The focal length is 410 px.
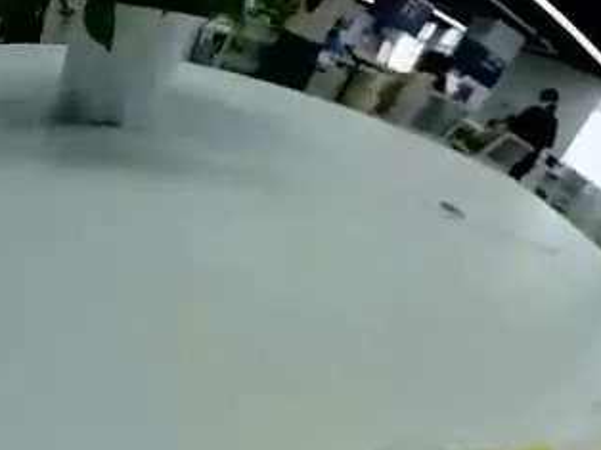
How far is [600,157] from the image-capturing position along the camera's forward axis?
4.05m

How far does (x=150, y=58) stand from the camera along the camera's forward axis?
38.1 centimetres

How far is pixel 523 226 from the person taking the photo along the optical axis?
66.2cm

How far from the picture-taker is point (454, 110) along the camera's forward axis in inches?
95.61

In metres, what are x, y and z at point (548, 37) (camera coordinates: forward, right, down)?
(4.700, 3.230, -2.979)

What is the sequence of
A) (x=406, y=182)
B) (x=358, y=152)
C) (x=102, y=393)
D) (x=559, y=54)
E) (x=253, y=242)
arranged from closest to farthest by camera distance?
1. (x=102, y=393)
2. (x=253, y=242)
3. (x=406, y=182)
4. (x=358, y=152)
5. (x=559, y=54)

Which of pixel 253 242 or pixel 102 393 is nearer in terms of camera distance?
pixel 102 393

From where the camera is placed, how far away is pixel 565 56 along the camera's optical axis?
4.82 meters

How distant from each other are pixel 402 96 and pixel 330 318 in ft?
8.24

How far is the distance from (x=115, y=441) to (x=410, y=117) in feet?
8.25

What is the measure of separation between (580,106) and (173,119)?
573.3 centimetres

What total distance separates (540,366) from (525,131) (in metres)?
3.52

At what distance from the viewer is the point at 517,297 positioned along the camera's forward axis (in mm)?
369

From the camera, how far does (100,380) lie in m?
0.15

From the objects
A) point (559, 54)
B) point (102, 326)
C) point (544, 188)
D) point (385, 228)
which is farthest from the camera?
point (559, 54)

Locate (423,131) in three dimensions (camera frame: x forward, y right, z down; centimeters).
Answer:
(250.8, 75.7, -62.5)

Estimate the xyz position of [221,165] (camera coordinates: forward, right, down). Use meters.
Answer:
(0.397, -0.081, -0.060)

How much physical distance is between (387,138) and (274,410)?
74.5 centimetres

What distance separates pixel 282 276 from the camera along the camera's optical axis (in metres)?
0.27

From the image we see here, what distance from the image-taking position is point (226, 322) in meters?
0.21

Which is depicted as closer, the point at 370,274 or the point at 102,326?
the point at 102,326

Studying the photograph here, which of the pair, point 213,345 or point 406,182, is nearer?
point 213,345

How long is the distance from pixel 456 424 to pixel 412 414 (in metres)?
0.03
